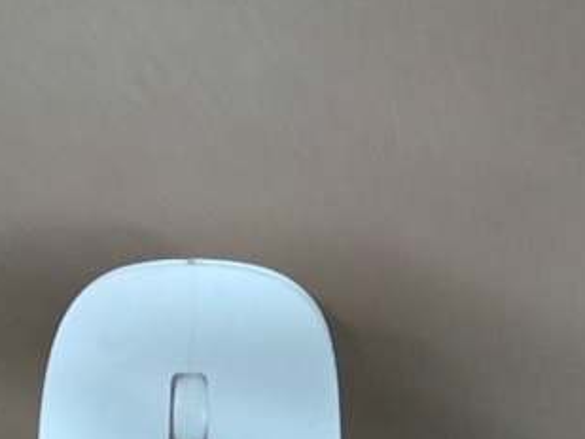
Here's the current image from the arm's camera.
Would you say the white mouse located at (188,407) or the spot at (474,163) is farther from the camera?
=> the spot at (474,163)
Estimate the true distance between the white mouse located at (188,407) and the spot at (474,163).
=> roughly 9.1 centimeters
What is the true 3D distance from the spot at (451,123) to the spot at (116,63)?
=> roughly 8.1 centimeters
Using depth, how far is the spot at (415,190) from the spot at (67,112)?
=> roughly 8.5 centimeters
